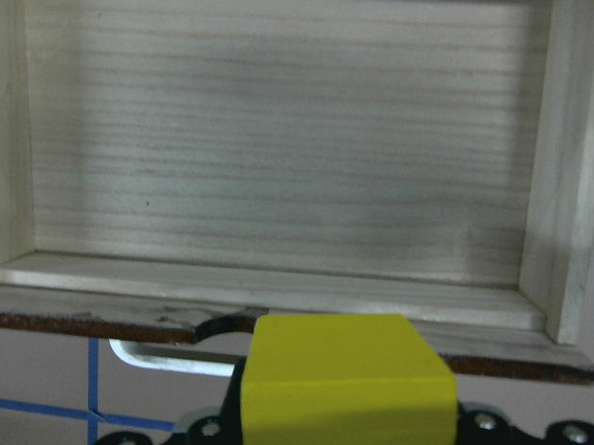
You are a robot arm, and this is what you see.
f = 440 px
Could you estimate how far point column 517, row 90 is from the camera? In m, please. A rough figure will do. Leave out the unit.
0.23
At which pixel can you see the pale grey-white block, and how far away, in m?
no pale grey-white block in this image
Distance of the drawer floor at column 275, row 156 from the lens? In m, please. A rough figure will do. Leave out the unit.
0.25
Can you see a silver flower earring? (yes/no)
no
